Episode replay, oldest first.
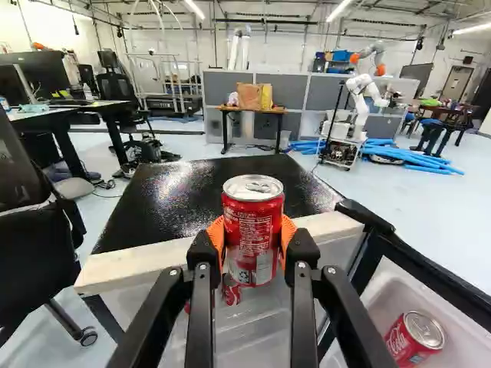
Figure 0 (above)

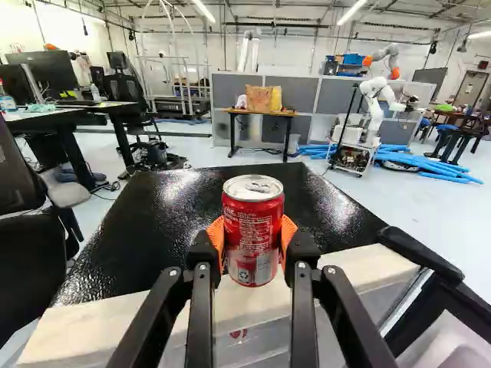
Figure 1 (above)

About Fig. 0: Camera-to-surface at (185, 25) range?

roughly 5.7 m

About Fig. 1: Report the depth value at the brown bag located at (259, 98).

roughly 2.4 m

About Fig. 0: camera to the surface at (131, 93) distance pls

roughly 2.4 m

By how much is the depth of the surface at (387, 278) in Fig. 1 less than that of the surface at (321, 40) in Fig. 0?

5.7 m

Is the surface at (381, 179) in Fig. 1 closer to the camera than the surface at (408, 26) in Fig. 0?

yes

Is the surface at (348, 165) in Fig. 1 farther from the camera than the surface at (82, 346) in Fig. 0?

yes

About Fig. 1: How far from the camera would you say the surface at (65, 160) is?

roughly 2.5 m

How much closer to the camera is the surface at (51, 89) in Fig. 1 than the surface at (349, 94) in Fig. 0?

1.2 m

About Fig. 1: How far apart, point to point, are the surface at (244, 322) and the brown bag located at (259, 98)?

roughly 2.6 m

